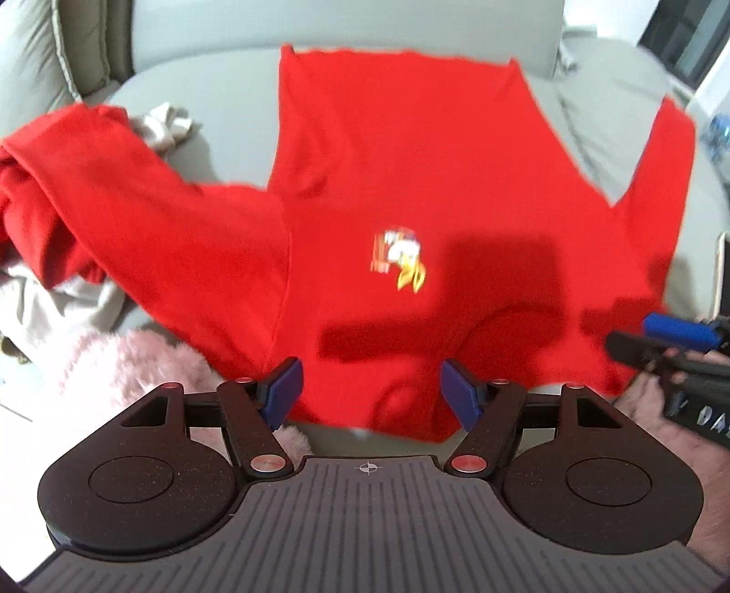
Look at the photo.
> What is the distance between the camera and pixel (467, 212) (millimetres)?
~289 mm
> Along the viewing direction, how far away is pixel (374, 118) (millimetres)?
~364 mm
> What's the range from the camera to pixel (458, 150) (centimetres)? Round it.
~35 cm
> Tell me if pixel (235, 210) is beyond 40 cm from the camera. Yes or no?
No
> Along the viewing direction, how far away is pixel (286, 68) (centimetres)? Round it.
~41 cm
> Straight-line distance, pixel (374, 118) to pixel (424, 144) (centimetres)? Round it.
~7 cm
